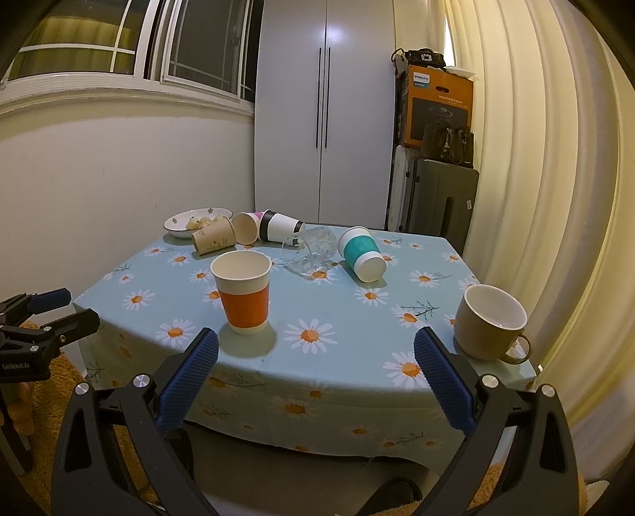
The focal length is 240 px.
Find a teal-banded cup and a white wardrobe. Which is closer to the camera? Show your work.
Teal-banded cup: at (358, 248), depth ≈ 42.1 cm
White wardrobe: at (325, 83), depth ≈ 135.7 cm
Comparison: 42.1 < 135.7
Closer to the camera: teal-banded cup
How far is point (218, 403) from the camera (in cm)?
30.1
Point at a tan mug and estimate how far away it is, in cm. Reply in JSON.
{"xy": [483, 341], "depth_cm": 22.6}
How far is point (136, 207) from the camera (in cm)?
72.4
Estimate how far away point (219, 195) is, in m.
1.353
